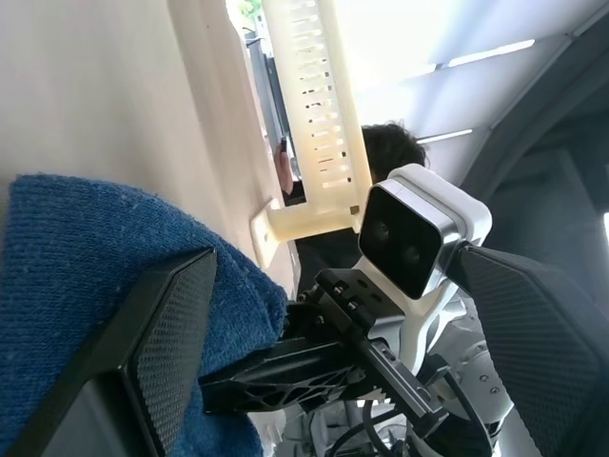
Can you tell if point (x=234, y=268) is more than 8 cm away from the camera?
(A) Yes
(B) No
A
Which is at less depth: point (x=230, y=324) or point (x=556, y=274)?
(A) point (x=556, y=274)
(B) point (x=230, y=324)
A
Please tell me the depth of point (x=451, y=231) as seen from the camera.
(A) 13.0 cm
(B) 5.4 cm
(C) 8.4 cm
A
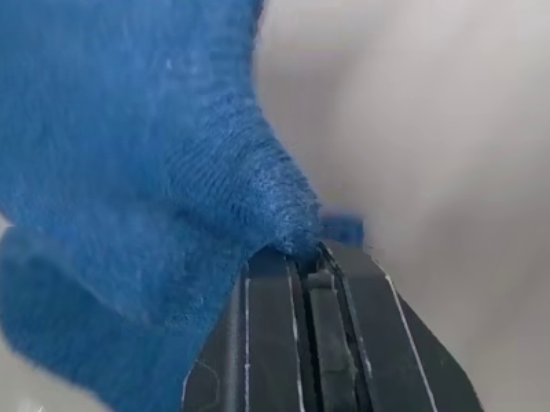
Can you tell if point (x=158, y=306) is more than 6 cm away from the camera?
(A) Yes
(B) No
A
Which is at less depth: point (x=191, y=403) or point (x=69, y=46)?
(A) point (x=191, y=403)
(B) point (x=69, y=46)
A
Please tell me the depth of point (x=274, y=308) as seen from the camera.
(A) 3.6 cm
(B) 7.1 cm
B
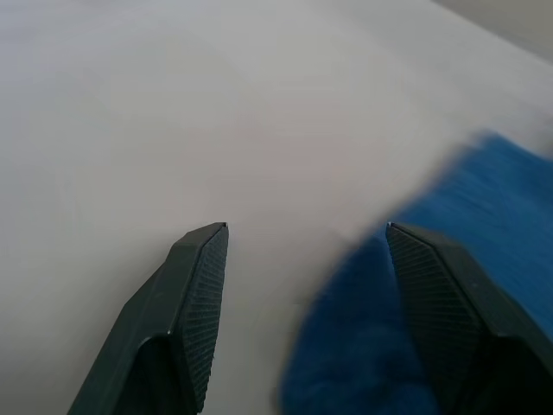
Can you tell if point (x=338, y=287) is more than 20 cm away from the camera?
(A) No
(B) Yes
A
Which is at less depth: point (x=107, y=354) or point (x=416, y=239)?
(A) point (x=107, y=354)
(B) point (x=416, y=239)
A
Please tell me the depth of point (x=511, y=265) as seen from the camera.
(A) 35.6 cm
(B) 6.1 cm
(C) 19.7 cm
(D) 10.9 cm
D
